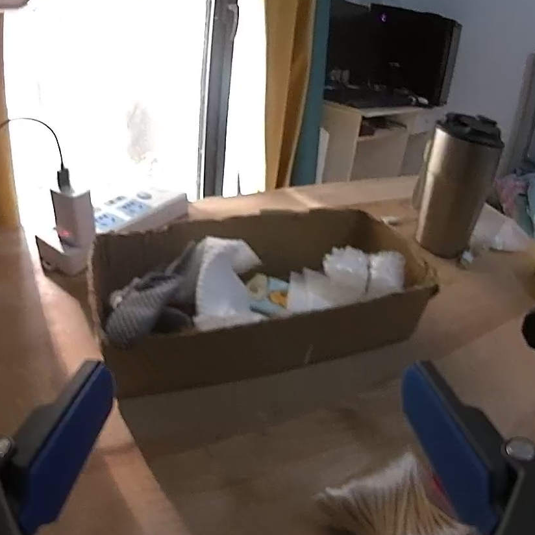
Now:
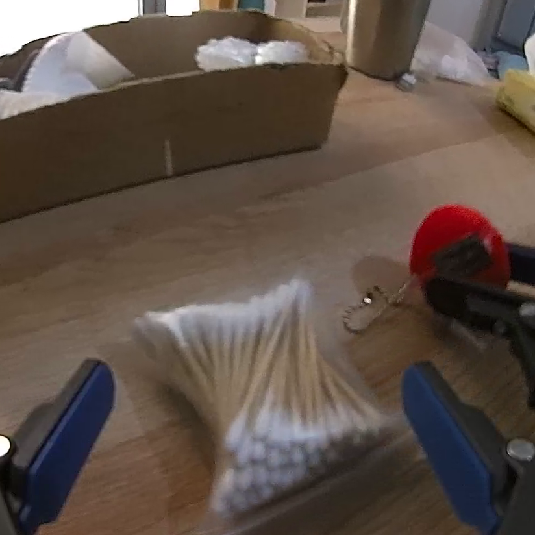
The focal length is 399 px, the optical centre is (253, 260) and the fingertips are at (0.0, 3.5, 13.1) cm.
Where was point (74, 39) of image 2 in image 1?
[236, 250]
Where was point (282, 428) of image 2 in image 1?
out of view
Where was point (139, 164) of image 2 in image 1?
[287, 359]
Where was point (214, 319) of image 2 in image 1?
[374, 487]
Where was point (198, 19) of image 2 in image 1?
[315, 219]
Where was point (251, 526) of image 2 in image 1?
out of view
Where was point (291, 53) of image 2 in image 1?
[395, 267]
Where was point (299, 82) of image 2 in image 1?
[406, 303]
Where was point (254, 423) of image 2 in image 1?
out of view
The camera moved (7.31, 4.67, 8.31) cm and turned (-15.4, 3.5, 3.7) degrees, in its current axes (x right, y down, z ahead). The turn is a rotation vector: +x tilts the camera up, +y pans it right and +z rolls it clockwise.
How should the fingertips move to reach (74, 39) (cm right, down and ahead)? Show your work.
Same point in image 1: (236, 250)
Lens distortion: too large to triangulate
Depth: about 19.2 cm
Right of the camera: about -10.6 cm
Down from the camera: about -13.0 cm
From the fingertips = (right, down, depth) - fingertips = (-10.6, -13.0, 19.2) - (0.0, 3.5, 13.1) = (-10.6, -16.5, 6.1) cm
Is that point where the fingertips would close? no
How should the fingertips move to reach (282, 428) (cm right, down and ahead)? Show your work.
Same point in image 1: out of view, so can't triangulate
Depth: about 11.3 cm
Right of the camera: about 0.9 cm
Down from the camera: about 5.1 cm
From the fingertips = (right, down, depth) - fingertips = (0.9, 5.1, 11.3) - (0.0, 3.5, 13.1) = (0.9, 1.6, -1.8) cm
Is that point where the fingertips would close? maybe
